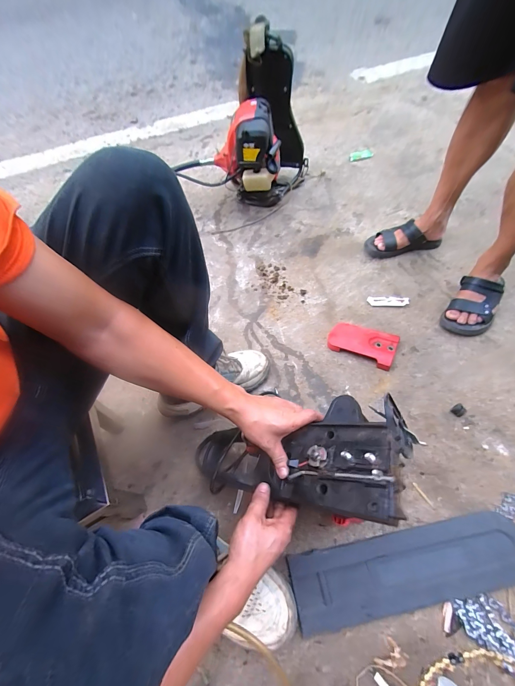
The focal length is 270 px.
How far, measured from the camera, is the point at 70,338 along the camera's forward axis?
0.308 m

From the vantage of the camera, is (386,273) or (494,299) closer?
(494,299)

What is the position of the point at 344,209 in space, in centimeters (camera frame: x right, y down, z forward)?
(34.1, -52.3, 105.8)

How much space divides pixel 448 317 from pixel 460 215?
1.702ft

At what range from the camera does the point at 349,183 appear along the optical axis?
45.05 inches

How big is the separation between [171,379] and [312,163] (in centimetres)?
129.1

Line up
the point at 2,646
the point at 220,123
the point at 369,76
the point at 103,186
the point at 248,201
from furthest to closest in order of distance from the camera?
the point at 369,76
the point at 220,123
the point at 248,201
the point at 103,186
the point at 2,646

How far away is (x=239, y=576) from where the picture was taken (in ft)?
1.048

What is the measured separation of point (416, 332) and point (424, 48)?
2078 millimetres

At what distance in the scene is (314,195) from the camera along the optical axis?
3.688 ft

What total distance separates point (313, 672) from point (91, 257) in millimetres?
674

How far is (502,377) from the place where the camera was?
0.635 meters

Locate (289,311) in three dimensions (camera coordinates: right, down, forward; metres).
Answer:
(0.099, -0.097, 0.837)

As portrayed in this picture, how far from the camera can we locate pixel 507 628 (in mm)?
413

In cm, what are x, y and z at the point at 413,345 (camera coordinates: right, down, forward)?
(40.8, 0.7, 70.8)

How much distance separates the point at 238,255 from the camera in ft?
3.257

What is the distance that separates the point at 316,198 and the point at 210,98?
1.258 meters

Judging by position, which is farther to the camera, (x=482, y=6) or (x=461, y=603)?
(x=482, y=6)

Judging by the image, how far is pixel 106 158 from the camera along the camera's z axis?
29.0cm

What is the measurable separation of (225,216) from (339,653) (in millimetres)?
1254

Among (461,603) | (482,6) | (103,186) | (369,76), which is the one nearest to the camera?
(103,186)

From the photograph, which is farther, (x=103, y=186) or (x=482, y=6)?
(x=482, y=6)

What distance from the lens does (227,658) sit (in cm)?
43.0
